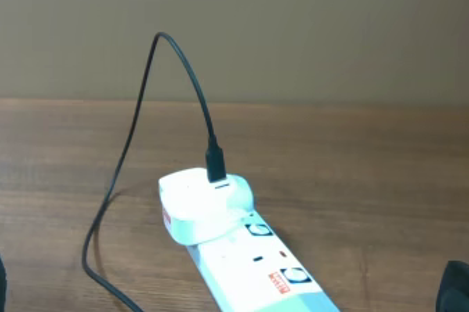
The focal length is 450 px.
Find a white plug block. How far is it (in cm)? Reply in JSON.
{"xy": [206, 207], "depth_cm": 33.6}
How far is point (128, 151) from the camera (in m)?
0.529
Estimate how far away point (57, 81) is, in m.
0.673
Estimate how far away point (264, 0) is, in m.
0.589
